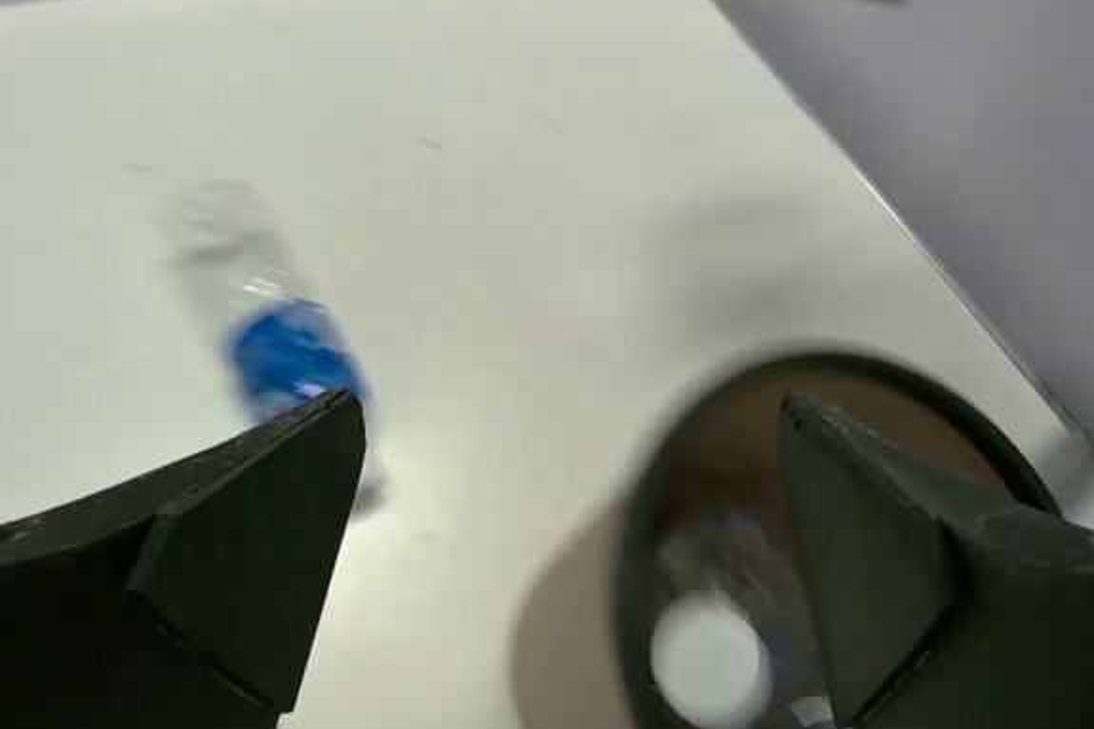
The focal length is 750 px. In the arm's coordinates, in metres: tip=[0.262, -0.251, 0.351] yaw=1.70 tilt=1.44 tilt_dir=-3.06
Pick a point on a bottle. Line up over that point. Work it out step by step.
Bottle: at (280, 343)
Spot straight below the gripper: (384, 645)
Offset right in the image ~ -0.087 m
Offset up in the image ~ 0.145 m
Image right, in the arm's axes = (cos(yaw), sin(yaw)) = (cos(1.70), sin(1.70)) = (-0.129, 0.992)
Image up, in the arm's axes = (-sin(yaw), cos(yaw)) = (-0.992, -0.129)
Move = offset right * image right + offset up * image up = -0.087 * (-0.129, 0.992) + 0.145 * (-0.992, -0.129) = (-0.133, -0.105) m
Target = tip + move = (0.262, -0.251) + (-0.133, -0.105) = (0.129, -0.356) m
Distance to move = sqrt((-0.133)**2 + (-0.105)**2) = 0.169 m
Lined up already (within 0.02 m)? 0.169 >= 0.02, so no
